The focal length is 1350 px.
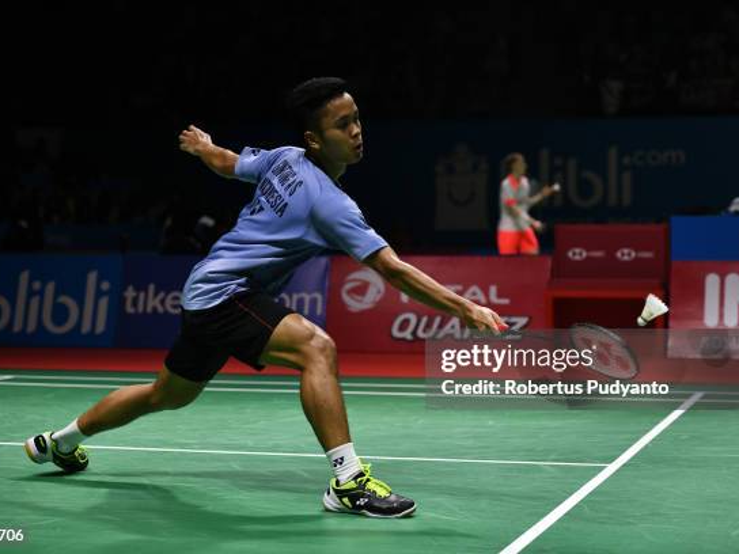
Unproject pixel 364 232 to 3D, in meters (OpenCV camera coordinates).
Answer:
(-0.02, -0.17, 5.20)

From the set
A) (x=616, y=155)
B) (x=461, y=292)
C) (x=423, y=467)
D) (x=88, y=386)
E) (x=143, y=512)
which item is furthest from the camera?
(x=616, y=155)

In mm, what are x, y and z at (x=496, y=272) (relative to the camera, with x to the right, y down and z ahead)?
(1225, -46, 13073)

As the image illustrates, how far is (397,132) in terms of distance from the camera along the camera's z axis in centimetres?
1941

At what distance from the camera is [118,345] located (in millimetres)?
13739

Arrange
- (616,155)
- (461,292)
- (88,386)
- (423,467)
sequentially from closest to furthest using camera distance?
(423,467) < (88,386) < (461,292) < (616,155)

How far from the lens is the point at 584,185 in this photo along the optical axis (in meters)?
18.9

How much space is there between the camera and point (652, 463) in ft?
21.8

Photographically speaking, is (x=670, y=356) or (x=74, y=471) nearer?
(x=74, y=471)

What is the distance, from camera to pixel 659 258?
12547 mm

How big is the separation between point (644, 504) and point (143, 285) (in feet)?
29.5

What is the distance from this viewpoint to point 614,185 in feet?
61.8

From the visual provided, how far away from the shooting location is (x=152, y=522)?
5141mm

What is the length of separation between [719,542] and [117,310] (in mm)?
9826

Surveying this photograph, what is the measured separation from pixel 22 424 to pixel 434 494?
335 cm

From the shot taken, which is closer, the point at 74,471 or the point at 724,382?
the point at 74,471

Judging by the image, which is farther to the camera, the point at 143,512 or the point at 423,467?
the point at 423,467

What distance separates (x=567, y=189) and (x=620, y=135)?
3.52 ft

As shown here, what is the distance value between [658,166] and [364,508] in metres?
14.2

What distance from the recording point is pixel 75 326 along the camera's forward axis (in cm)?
1383

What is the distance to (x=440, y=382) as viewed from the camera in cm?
1103

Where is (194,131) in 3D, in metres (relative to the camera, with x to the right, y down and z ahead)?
(-0.82, -0.68, 6.31)

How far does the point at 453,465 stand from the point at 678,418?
242 centimetres
